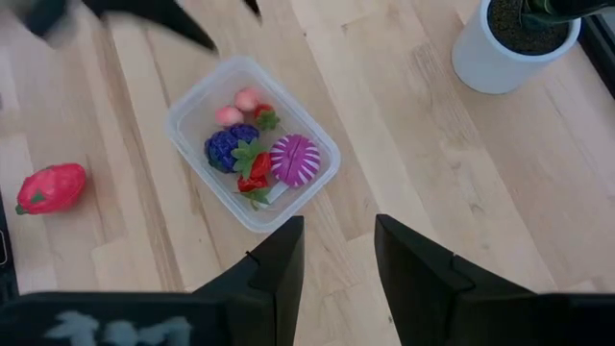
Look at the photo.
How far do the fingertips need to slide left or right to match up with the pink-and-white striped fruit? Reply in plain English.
I'd say 25 mm left.
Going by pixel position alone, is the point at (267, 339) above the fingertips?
No.
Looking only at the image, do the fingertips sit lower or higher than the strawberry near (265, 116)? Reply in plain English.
In the image, the fingertips appear lower than the strawberry near (265, 116).
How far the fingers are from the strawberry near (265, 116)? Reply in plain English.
Close to 268 mm.
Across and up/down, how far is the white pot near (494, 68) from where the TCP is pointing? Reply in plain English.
Translate 181 mm right and 46 mm up.
